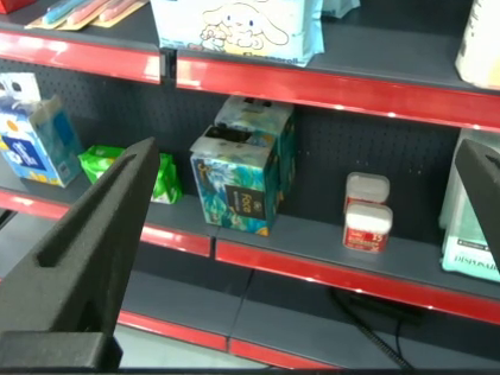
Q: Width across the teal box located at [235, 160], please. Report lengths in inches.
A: 6.0
